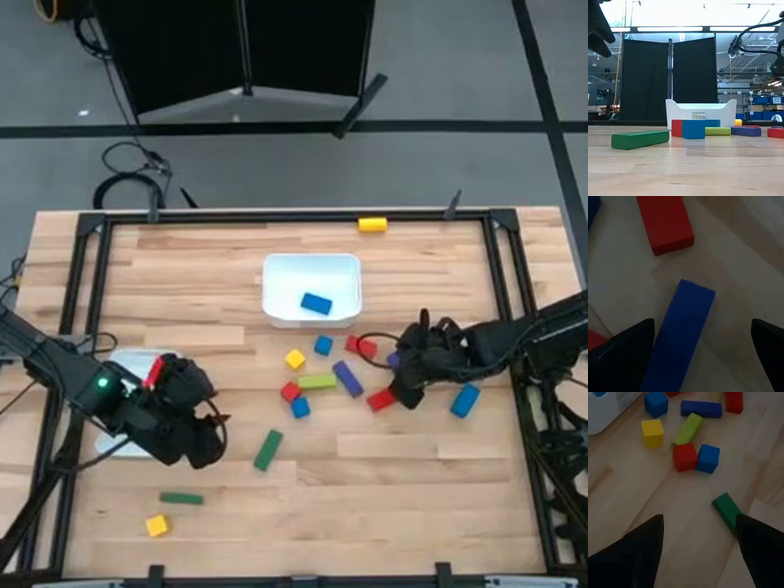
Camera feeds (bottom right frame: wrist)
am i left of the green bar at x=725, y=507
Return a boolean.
True
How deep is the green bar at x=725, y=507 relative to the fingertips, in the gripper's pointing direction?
Something like 133 mm.
